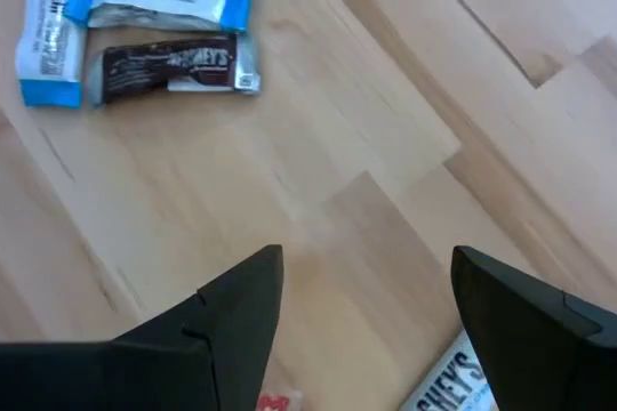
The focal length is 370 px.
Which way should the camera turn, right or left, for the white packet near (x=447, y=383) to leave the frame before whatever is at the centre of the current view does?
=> left
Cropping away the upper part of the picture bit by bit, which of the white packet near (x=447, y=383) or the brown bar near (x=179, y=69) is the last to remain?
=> the white packet
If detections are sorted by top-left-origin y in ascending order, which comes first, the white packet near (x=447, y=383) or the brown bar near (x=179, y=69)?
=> the brown bar
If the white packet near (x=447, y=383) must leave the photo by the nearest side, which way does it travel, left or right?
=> right
